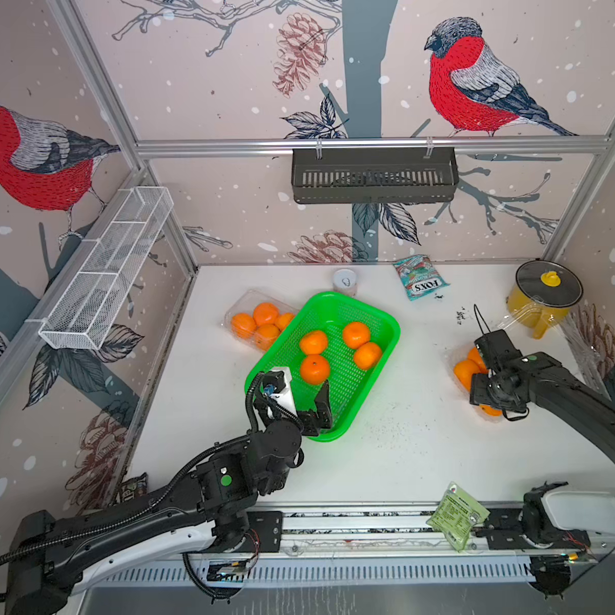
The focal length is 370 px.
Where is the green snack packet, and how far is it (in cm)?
(455, 517), 75.4 cm
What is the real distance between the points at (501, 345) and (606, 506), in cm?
28.4
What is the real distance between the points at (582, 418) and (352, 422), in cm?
44.2
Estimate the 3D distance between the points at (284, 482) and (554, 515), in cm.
45.4
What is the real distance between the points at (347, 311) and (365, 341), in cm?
10.3
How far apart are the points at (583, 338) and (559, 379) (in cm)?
62.5
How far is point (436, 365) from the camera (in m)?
0.990
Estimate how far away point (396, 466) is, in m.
0.834
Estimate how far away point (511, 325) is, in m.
0.988
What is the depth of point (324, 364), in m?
0.935
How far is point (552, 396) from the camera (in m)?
0.567
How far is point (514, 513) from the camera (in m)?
0.762
